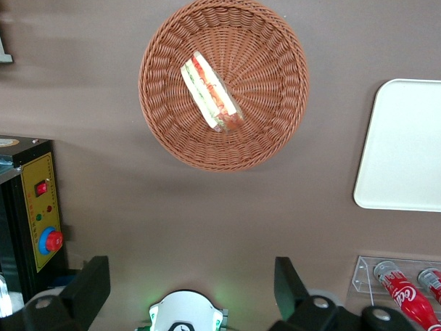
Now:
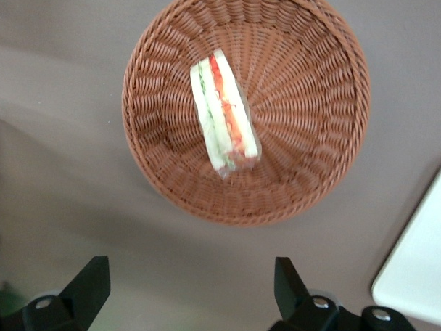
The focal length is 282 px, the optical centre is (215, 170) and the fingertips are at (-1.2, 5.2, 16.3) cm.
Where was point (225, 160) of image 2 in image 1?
[217, 120]
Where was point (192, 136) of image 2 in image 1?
[193, 115]
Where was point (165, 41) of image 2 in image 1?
[159, 55]
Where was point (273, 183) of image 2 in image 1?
[258, 134]
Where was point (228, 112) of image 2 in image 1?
[211, 90]
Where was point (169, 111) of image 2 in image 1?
[173, 102]
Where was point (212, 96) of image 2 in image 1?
[199, 83]
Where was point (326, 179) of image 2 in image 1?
[291, 120]
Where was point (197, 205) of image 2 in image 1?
[209, 162]
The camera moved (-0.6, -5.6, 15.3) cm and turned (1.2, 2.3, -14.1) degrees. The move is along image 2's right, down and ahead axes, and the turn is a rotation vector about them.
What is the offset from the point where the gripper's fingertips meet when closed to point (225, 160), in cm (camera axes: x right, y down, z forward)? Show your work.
In image 1: (217, 120)
Lens distortion: small
Without the rotation = (217, 120) rotated by (-1.2, -2.3, 14.1) degrees = (217, 127)
Disparity in y = 127 - 160 = -33 px
Pixels from centre = 127 - 170 = -43 px
Depth = (focal length · move down - pixels from centre · move ahead) / disparity = (282 · (-5.6) - (-43) · 15.3) / (-33) = (-1579.2 - (-657.9)) / (-33) = -921.3 / (-33) = 27.9 cm
Right of the camera = (x - centre x) · depth / focal length = (225 - 215) · 27.9 / 282 = 1.0 cm
Down from the camera = (y - centre y) · depth / focal length = (160 - 170) · 27.9 / 282 = -1.0 cm
Offset = (right, down, depth) - fingertips = (1.0, -1.0, 27.9) - (-1.2, 5.2, 16.3) = (2.2, -6.2, 11.6) cm
Between the fingers? no
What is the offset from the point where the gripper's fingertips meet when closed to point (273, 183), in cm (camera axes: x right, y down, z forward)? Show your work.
In image 1: (258, 134)
Lens distortion: small
Without the rotation = (258, 134) rotated by (-1.2, -2.3, 14.1) degrees = (253, 150)
Disparity in y = 150 - 183 = -33 px
Pixels from centre = 150 - 170 = -20 px
Depth = (focal length · move down - pixels from centre · move ahead) / disparity = (282 · (-5.6) - (-20) · 15.3) / (-33) = (-1579.2 - (-306)) / (-33) = -1273.2 / (-33) = 38.6 cm
Right of the camera = (x - centre x) · depth / focal length = (273 - 215) · 38.6 / 282 = 7.9 cm
Down from the camera = (y - centre y) · depth / focal length = (183 - 170) · 38.6 / 282 = 1.8 cm
Offset = (right, down, depth) - fingertips = (7.9, 1.8, 38.6) - (-1.2, 5.2, 16.3) = (9.1, -3.4, 22.3) cm
Between the fingers? no
